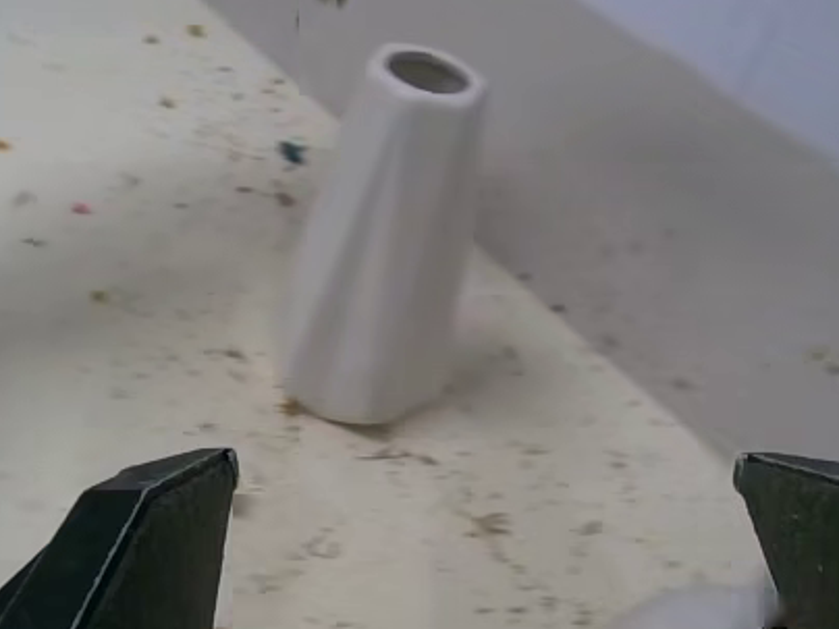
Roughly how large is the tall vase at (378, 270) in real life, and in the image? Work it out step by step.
Physical size: about 14.3 cm
Endpoints: (353, 422), (417, 45)
Apparent size = sqrt((417 - 353)^2 + (422 - 45)^2) = 382 px
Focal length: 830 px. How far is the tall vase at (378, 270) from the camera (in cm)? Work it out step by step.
Distance = focal length * physical size / apparent size = 830 * 14.3 / 382 = 31.1 cm
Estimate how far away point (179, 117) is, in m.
0.47
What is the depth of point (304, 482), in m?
0.32
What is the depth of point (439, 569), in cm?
30.6
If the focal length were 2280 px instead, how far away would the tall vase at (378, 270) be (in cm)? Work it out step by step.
Distance = focal length * physical size / apparent size = 2280 * 14.3 / 382 = 85.4 cm
